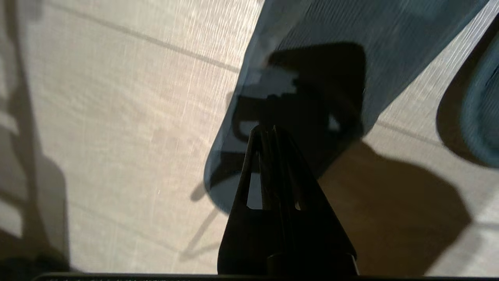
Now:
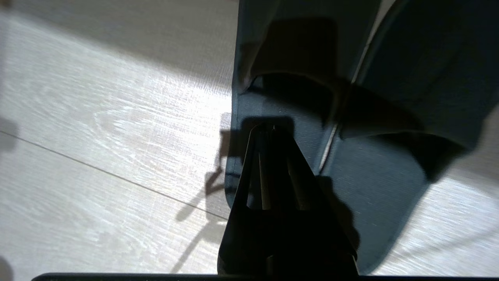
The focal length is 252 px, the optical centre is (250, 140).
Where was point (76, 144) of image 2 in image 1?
[118, 3]
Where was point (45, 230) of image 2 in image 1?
[90, 127]
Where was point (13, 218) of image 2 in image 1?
[54, 112]
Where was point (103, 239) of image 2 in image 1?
[159, 137]
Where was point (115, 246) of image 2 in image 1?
[174, 146]
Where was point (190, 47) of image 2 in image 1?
out of view
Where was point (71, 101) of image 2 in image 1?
out of view
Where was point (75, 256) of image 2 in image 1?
[127, 160]
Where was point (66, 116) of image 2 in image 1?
out of view
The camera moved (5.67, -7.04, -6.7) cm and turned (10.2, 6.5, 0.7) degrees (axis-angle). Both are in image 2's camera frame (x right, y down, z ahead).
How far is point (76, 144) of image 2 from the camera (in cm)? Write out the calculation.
Match in image 1: (118, 3)
Lens distortion: small
Without the rotation = (118, 3) rotated by (-10.2, -6.5, -0.7) degrees = (90, 51)
Disparity in y = 51 − 144 = -93 px
Pixels from centre = 51 − 140 = -89 px
Depth = (focal length × move down − pixels from centre × move ahead) / disparity = (252 × (-7.04) − (-89) × (-6.7)) / (-93) = (-1774.08 − 596.3) / (-93) = -2370.38 / (-93) = 25.5 cm
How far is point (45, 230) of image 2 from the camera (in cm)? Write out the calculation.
Match in image 1: (90, 127)
Lens distortion: small
Without the rotation = (90, 127) rotated by (-10.2, -6.5, -0.7) degrees = (45, 175)
Disparity in y = 175 − 230 = -55 px
Pixels from centre = 175 − 140 = 35 px
Depth = (focal length × move down − pixels from centre × move ahead) / disparity = (252 × (-7.04) − 35 × (-6.7)) / (-55) = (-1774.08 − (-234.5)) / (-55) = -1539.58 / (-55) = 28.0 cm
